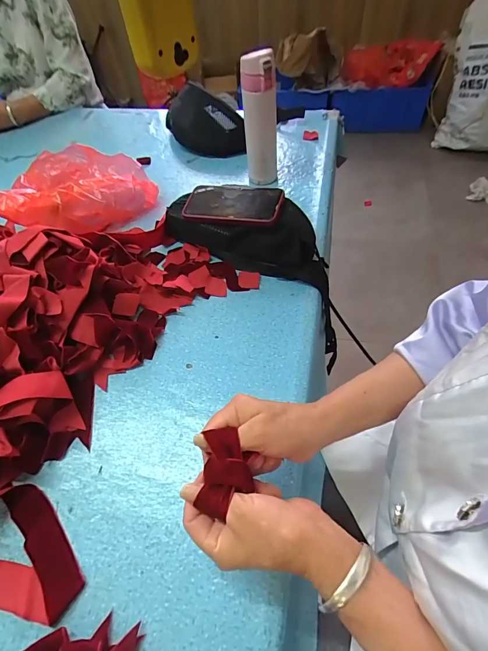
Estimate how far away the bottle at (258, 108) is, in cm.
64.8
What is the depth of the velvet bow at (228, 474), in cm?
32.0
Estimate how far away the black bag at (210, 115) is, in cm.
80.7
